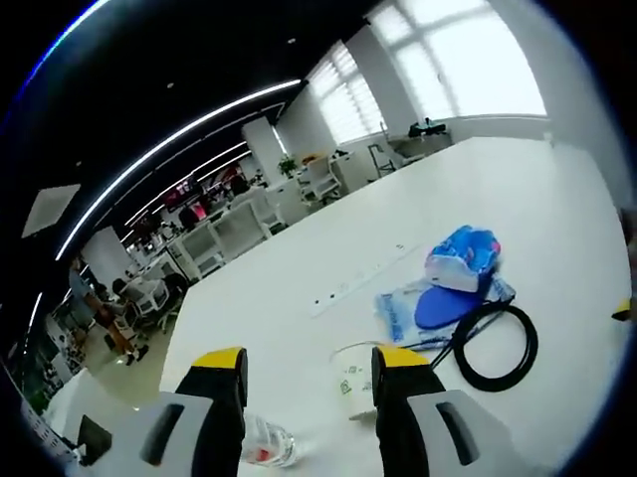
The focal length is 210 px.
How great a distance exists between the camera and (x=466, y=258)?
0.251 metres

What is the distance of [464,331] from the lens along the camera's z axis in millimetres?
214

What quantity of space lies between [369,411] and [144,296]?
2994 millimetres

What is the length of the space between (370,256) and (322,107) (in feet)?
15.171

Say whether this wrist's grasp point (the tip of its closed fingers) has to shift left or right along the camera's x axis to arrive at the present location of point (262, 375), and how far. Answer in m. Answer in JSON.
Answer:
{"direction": "left", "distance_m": 0.089}

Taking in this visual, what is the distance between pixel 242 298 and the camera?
58.6 cm

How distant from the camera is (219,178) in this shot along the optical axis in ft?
16.243

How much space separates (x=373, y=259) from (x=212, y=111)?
4.171 meters

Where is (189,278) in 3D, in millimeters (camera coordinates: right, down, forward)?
(-2246, 469, 3323)

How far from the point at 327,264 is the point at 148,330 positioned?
3.898 metres

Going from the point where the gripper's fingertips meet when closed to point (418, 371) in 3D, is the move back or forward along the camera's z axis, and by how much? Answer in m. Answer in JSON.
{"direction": "back", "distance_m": 0.055}

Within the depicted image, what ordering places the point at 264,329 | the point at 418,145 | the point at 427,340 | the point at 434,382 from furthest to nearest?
the point at 418,145 > the point at 264,329 > the point at 427,340 > the point at 434,382

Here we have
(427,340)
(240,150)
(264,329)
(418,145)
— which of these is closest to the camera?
(427,340)

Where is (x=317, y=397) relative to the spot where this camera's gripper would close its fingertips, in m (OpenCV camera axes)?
(0.007, 0.155, 0.126)

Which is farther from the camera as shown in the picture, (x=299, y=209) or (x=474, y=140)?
(x=299, y=209)

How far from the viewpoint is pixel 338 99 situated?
127.92 inches

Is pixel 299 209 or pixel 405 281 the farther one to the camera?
pixel 299 209

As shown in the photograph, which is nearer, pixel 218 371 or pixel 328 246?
pixel 218 371

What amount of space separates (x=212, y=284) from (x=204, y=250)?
1464mm

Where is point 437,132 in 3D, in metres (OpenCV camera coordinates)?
(1.281, -1.249, 1.650)

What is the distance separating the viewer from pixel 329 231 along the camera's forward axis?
28.77 inches

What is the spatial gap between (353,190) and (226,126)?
12.329 feet

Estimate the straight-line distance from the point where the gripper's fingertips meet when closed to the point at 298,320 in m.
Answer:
0.301

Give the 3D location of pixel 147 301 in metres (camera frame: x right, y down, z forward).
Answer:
(-2.271, 0.667, 2.167)

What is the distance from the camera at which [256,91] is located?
3.157 meters

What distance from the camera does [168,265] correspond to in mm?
3066

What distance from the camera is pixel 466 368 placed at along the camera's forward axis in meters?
0.176
